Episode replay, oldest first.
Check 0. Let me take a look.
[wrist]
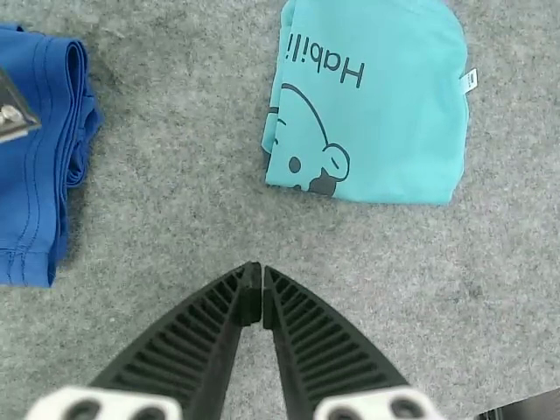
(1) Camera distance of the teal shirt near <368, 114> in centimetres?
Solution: Approx. 28.5 centimetres
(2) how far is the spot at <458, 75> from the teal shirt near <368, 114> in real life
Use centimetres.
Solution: Approx. 8.1 centimetres
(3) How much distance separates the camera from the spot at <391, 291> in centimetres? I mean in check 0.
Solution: Approx. 31.5 centimetres
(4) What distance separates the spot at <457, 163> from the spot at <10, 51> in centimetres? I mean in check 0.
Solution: Approx. 29.6 centimetres
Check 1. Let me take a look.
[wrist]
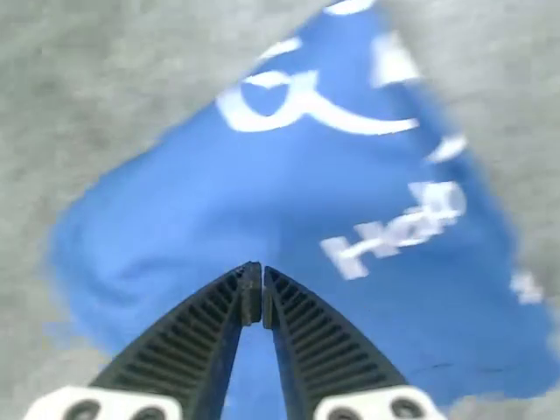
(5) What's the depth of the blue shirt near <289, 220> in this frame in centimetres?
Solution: Approx. 16.7 centimetres
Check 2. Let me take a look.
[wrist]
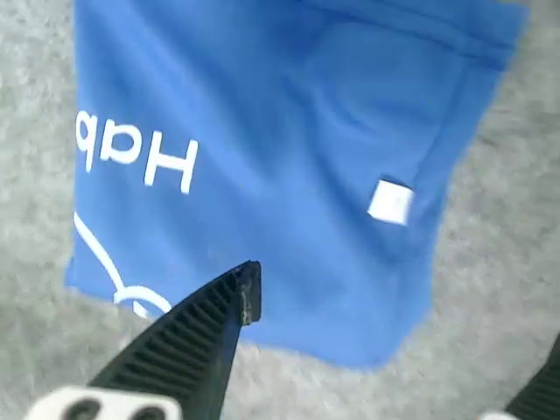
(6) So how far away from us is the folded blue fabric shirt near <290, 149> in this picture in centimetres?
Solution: Approx. 16.9 centimetres
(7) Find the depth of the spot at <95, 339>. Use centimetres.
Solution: Approx. 21.5 centimetres
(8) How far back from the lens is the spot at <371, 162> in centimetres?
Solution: Approx. 17.0 centimetres
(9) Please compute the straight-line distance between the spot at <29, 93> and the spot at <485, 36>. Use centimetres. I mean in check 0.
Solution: Approx. 34.7 centimetres
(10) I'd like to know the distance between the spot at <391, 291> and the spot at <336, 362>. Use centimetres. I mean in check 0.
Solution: Approx. 24.0 centimetres
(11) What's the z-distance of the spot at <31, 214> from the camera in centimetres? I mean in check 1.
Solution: Approx. 16.7 centimetres
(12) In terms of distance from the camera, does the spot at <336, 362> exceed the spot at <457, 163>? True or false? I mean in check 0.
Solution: False
